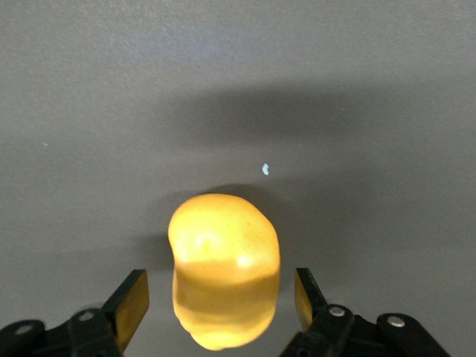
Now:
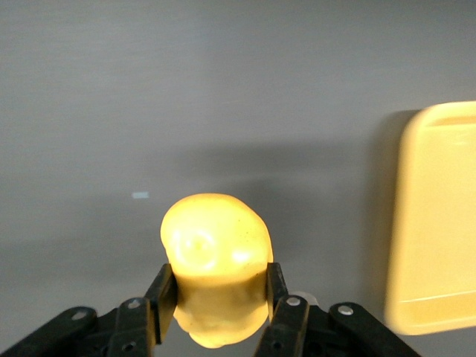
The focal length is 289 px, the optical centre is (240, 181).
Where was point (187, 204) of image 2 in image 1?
moved
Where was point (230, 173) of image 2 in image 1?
[426, 128]
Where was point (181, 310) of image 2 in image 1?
moved
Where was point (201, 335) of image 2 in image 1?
moved
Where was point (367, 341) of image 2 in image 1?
on the gripper
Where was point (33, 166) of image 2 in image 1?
[108, 131]
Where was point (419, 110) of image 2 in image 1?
out of view
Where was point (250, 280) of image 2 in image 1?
moved
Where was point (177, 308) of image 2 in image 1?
moved
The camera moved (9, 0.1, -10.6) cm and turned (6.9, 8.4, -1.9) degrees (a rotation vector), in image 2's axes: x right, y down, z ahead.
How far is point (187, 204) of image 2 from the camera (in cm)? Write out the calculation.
Same point in image 1: it moved, so can't triangulate
Depth by eye ≈ 14.8 cm
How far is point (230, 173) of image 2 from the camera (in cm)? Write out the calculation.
Same point in image 1: (426, 128)
Lens distortion: small
With the camera's turn undone = (426, 128) rotated by (-6.9, -8.4, 1.9) degrees = (370, 171)
Shift in x = 370 - 230 = 140 px
Pixels from centre = 370 - 240 = 130 px
Depth = (focal length * move right - pixels from centre * move ahead) / shift = (289 * 9 - 130 * (-10.6)) / 140 = (2601 - (-1378)) / 140 = 3979 / 140 = 28.4 cm
